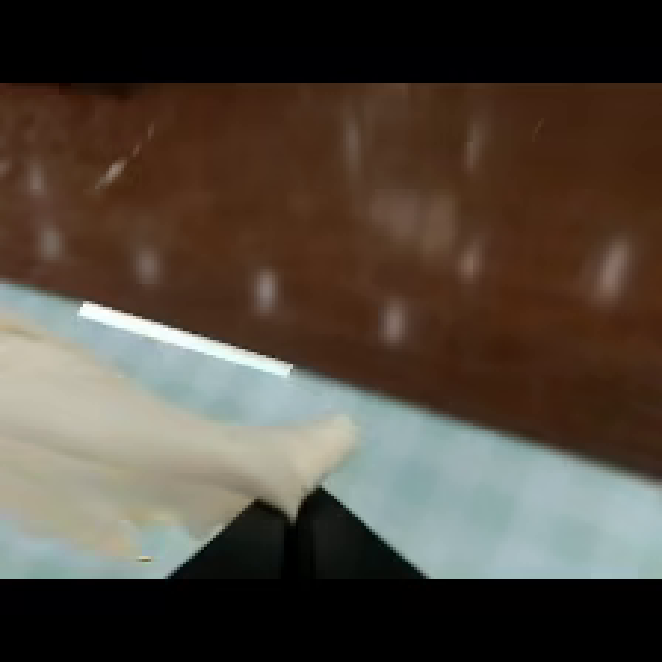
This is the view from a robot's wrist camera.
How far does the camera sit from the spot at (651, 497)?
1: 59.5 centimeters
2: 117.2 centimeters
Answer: 1
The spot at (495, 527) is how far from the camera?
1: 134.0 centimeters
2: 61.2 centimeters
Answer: 2
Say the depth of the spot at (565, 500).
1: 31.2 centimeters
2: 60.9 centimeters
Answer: 2
